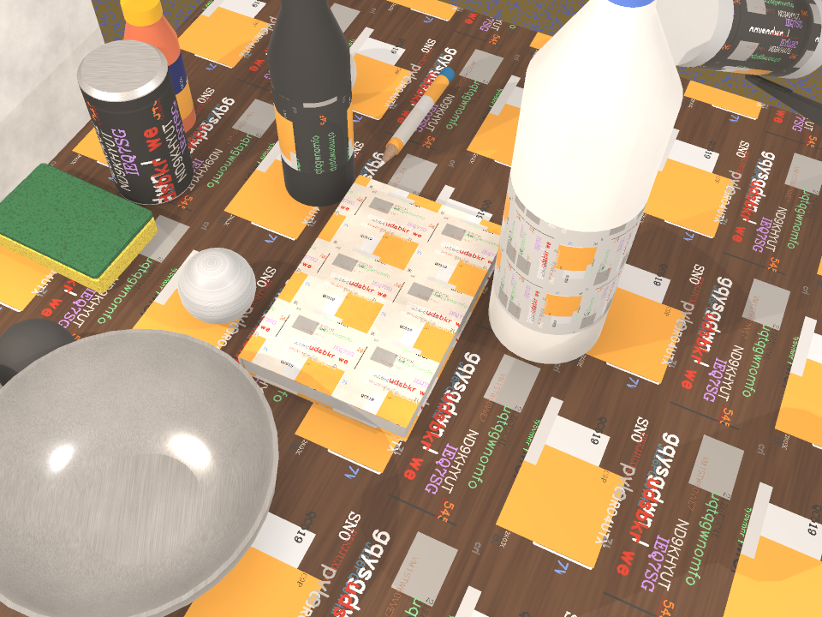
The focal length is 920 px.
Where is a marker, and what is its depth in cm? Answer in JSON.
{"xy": [417, 114], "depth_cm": 81.0}
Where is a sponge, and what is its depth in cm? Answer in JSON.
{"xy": [74, 227], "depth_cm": 71.3}
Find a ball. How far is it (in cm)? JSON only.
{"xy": [217, 285], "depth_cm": 65.3}
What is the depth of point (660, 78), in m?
0.48
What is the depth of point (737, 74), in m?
1.90
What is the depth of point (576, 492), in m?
0.62
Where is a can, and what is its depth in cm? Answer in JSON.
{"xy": [137, 120], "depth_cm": 68.0}
